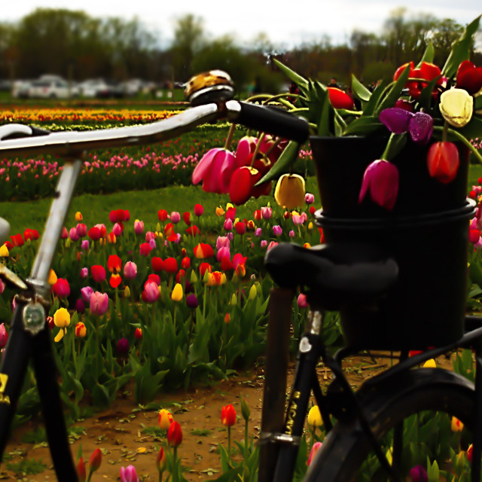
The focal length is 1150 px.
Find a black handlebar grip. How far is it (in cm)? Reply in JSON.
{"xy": [273, 121], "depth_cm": 173.3}
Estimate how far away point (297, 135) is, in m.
1.765
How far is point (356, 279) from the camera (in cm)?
179.2
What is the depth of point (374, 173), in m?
1.832
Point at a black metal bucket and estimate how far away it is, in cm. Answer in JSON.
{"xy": [412, 174], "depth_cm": 191.9}
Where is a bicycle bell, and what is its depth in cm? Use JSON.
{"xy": [209, 87], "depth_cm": 169.0}
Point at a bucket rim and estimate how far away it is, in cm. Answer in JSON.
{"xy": [399, 219], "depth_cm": 190.6}
